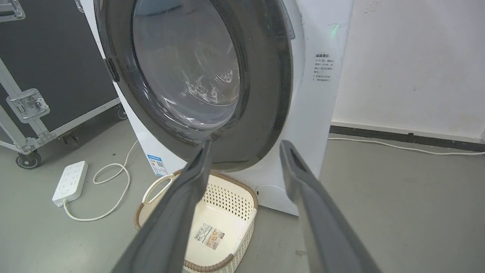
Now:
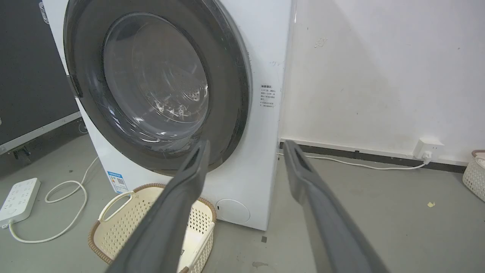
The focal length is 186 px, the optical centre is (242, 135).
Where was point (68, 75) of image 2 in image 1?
[104, 58]
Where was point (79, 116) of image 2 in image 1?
[118, 102]
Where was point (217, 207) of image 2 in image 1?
[257, 192]
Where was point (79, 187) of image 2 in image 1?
[122, 169]
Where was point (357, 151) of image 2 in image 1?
[411, 133]
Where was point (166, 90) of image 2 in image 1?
[198, 71]
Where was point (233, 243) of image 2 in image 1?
[273, 230]
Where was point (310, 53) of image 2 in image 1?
[360, 19]
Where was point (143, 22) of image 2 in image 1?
out of view
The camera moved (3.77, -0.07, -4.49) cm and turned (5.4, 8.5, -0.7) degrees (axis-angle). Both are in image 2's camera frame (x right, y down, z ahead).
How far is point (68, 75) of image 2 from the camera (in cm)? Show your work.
Match in image 1: (104, 58)
Lens distortion: too large to triangulate
Depth by eye ≈ 45.9 cm
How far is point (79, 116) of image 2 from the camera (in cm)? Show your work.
Match in image 1: (118, 102)
Lens distortion: too large to triangulate
Depth by eye ≈ 114.3 cm
